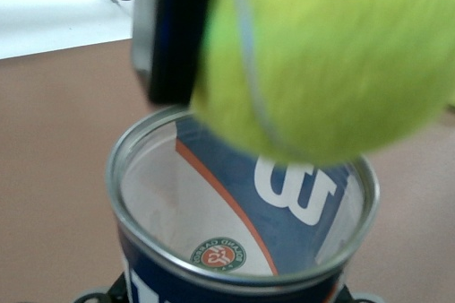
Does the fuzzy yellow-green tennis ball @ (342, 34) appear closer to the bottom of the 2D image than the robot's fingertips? no
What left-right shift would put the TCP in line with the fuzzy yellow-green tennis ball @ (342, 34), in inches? right 1.0 inches
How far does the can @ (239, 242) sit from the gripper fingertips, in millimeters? 19 millimeters
